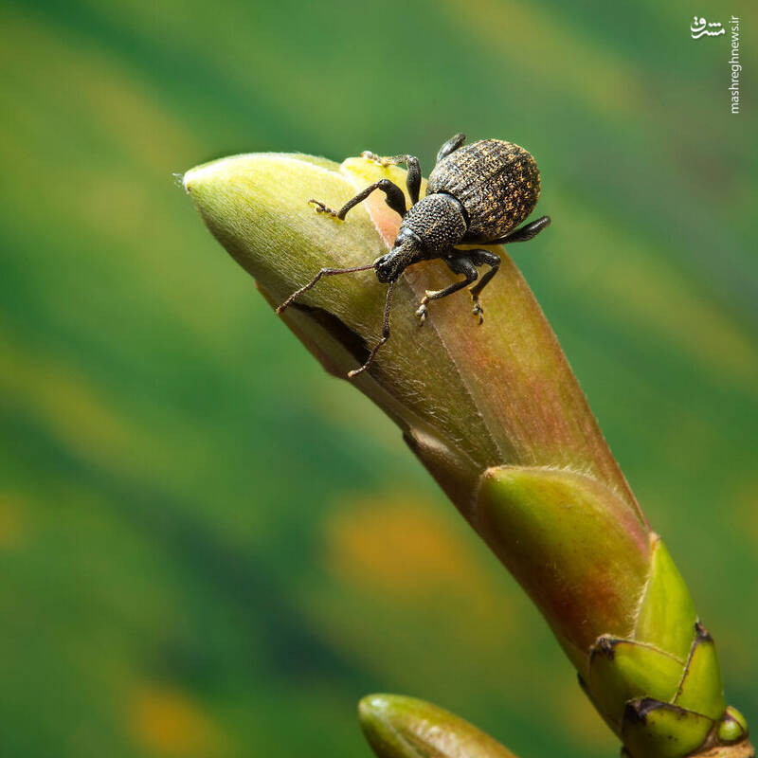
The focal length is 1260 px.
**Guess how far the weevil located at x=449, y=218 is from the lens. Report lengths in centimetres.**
About 4.7 centimetres from the camera.

